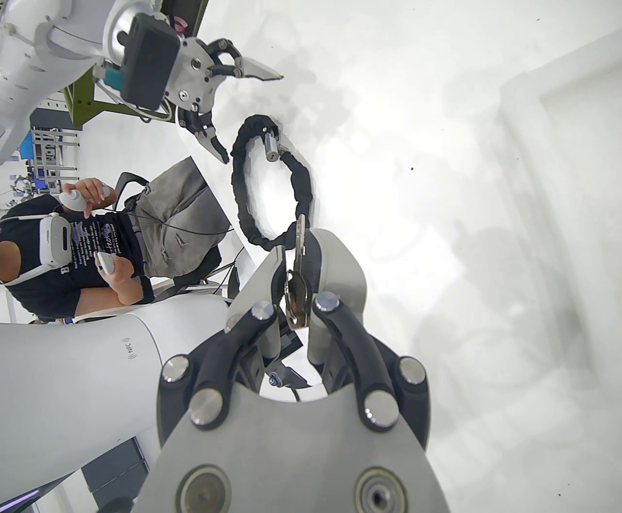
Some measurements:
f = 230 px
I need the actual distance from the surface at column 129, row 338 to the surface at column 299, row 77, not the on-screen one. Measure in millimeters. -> 497 mm
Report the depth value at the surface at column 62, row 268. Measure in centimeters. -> 70.0 cm.
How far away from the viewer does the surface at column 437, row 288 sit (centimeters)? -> Estimated at 25.5 cm.
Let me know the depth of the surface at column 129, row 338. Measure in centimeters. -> 38.6 cm.
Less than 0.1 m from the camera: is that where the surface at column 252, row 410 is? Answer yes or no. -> Yes
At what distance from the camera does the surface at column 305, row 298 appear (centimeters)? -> Approximately 10.4 cm.
